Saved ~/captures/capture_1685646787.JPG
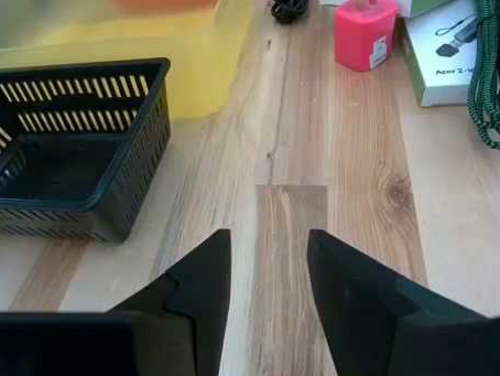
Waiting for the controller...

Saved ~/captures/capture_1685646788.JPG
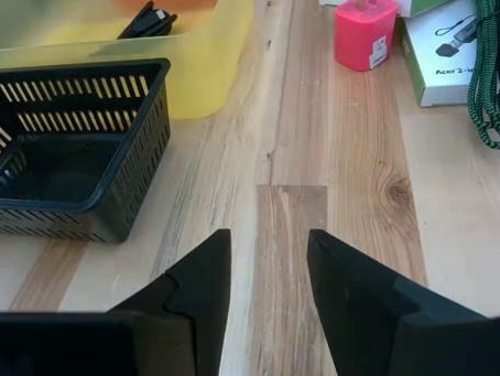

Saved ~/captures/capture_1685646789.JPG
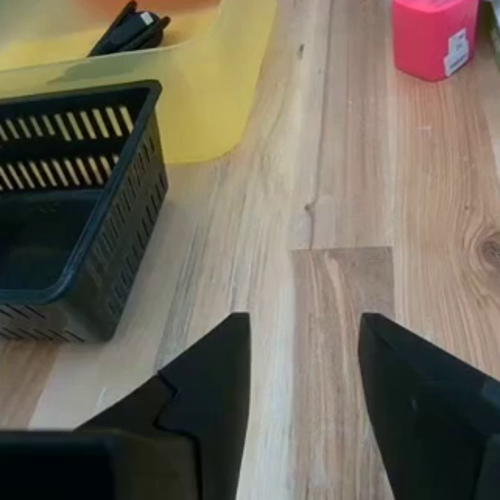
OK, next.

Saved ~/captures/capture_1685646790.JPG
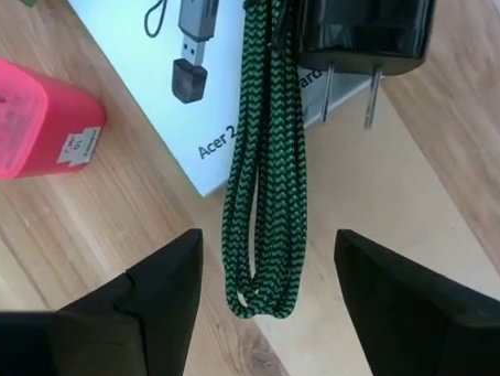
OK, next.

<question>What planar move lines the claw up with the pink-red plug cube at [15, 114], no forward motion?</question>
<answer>Needs 7.8 cm to the left and 3.9 cm up to point at the pink-red plug cube at [15, 114].</answer>
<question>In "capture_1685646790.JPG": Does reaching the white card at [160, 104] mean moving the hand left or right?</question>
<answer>It's left for the white card at [160, 104].</answer>
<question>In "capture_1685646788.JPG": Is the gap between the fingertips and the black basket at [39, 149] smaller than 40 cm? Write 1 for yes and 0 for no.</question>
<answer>1</answer>
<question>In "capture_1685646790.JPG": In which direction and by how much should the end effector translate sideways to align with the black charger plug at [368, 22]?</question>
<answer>Roughly 2.1 cm to the right.</answer>
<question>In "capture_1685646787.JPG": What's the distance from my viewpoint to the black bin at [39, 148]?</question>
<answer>It's 26.2 cm away.</answer>
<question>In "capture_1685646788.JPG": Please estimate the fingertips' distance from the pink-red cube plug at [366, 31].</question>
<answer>18.8 cm away.</answer>
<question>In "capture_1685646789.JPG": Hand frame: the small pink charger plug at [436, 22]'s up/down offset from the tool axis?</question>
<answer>Around 7.5 cm up, I think.</answer>
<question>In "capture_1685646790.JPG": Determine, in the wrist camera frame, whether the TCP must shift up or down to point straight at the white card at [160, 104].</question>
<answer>It's up.</answer>
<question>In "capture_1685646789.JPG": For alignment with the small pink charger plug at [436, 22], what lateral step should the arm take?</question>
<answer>Estimate: 7.0 cm to the right.</answer>
